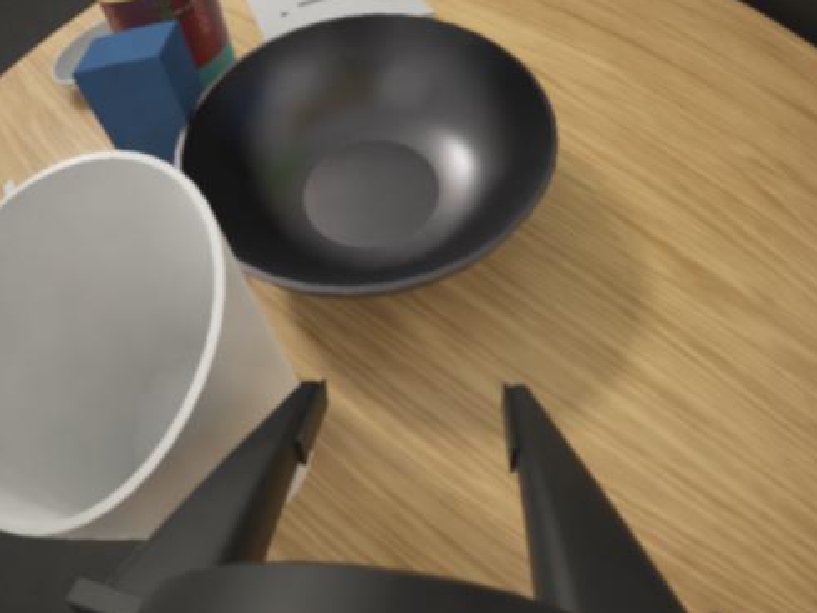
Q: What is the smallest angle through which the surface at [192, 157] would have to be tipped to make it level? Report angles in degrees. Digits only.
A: 72
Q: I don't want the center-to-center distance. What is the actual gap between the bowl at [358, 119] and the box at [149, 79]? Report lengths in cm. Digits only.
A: 1.3
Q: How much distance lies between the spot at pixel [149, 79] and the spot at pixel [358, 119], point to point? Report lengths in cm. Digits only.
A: 12.9
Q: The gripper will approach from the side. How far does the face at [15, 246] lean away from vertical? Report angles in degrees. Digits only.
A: 2
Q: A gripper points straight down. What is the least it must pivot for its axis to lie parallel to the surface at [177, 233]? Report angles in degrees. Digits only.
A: 2
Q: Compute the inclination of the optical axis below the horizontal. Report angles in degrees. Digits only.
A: 65
